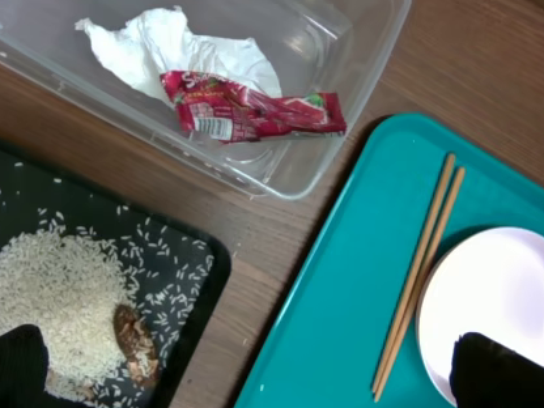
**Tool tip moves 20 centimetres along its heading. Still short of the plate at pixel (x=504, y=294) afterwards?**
yep

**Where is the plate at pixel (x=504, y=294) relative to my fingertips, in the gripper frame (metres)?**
right: 0.255; down: 0.203; forward: 0.270

